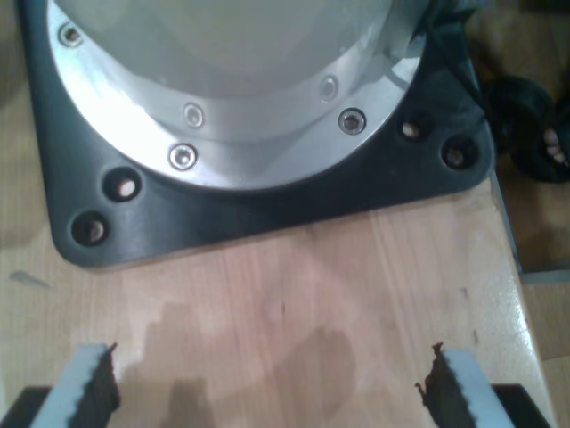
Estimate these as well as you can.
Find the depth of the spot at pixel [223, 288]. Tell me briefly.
It's about 0.179 metres away.
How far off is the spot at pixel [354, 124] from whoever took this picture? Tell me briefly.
It's about 0.172 metres away.
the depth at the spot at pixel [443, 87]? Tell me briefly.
Somewhere near 0.185 metres.
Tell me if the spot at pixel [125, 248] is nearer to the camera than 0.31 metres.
Yes.
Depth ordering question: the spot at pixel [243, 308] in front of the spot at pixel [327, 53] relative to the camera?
No.
